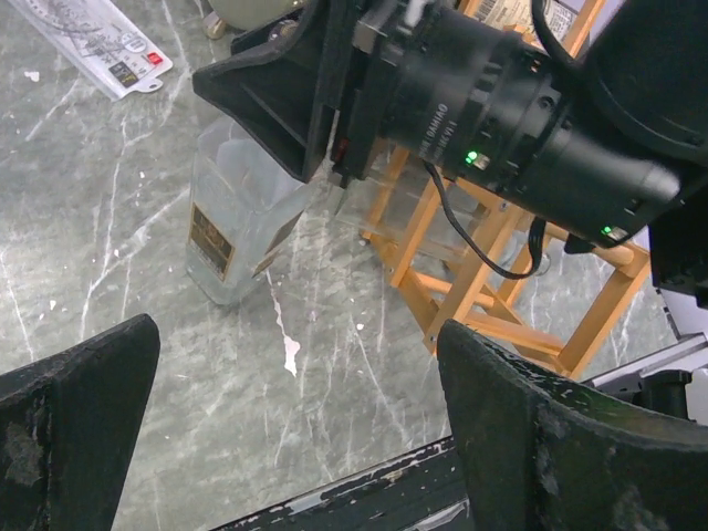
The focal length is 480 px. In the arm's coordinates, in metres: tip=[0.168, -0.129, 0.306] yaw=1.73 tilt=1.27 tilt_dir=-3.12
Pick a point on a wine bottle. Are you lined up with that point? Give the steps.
Wine bottle: at (230, 227)
Where the gripper would land if it went straight down: (167, 400)
Error right in the picture ≈ 0.010 m
Error up in the picture ≈ 0.101 m
Picture right, in the arm's axes = (cos(yaw), sin(yaw)) = (cos(1.73), sin(1.73)) = (-0.159, 0.987)
Picture up, in the arm's axes = (-sin(yaw), cos(yaw)) = (-0.987, -0.159)
Move = error right * picture right + error up * picture up = 0.010 * (-0.159, 0.987) + 0.101 * (-0.987, -0.159) = (-0.101, -0.006) m
Goal = tip + move = (0.168, -0.129) + (-0.101, -0.006) = (0.067, -0.135) m
Distance to move = sqrt((-0.101)^2 + (-0.006)^2) = 0.101 m
Lined up (within 0.02 m)? 0.101 >= 0.02, so no
